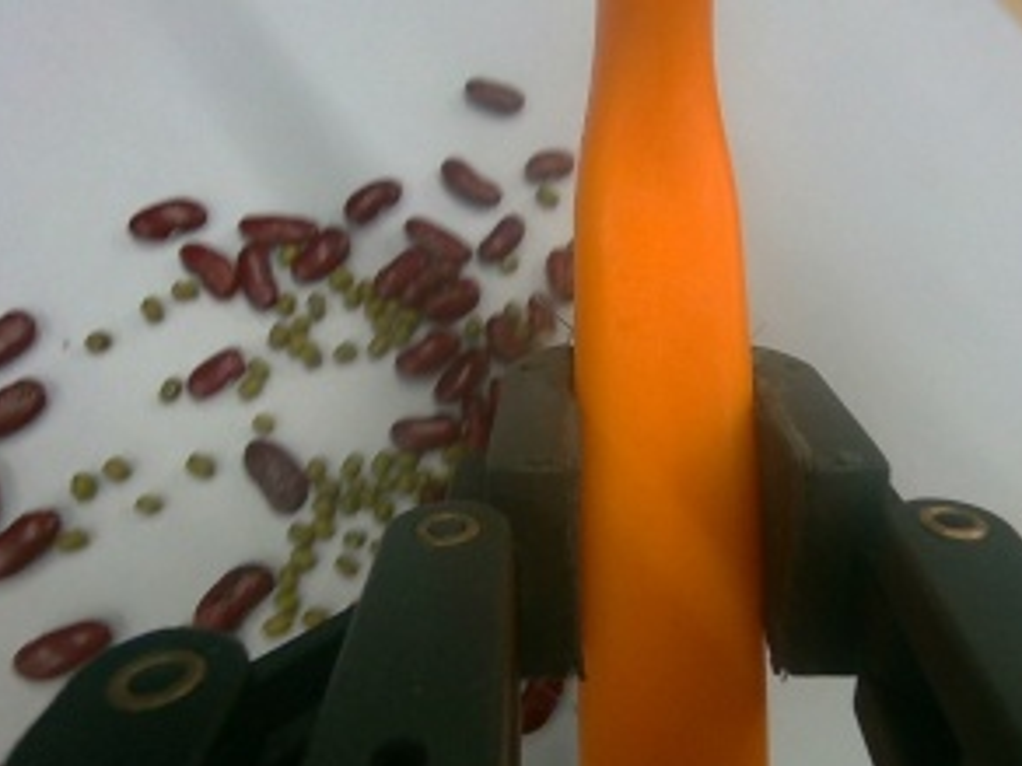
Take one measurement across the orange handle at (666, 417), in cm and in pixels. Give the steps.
Real size ~ 1.8 cm
Opposite edges: (582, 420), (750, 416)
Apparent size = sqrt((750 - 582)**2 + (420 - 416)**2) = 168 px
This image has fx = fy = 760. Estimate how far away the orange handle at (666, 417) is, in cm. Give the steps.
Distance = focal length * real size / apparent size = 760 * 1.8 / 168 = 8.1 cm
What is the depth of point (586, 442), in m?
0.082
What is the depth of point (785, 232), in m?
0.211
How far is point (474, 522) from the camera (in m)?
0.073
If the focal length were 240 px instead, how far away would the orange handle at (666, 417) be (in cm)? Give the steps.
Distance = focal length * real size / apparent size = 240 * 1.8 / 168 = 2.6 cm
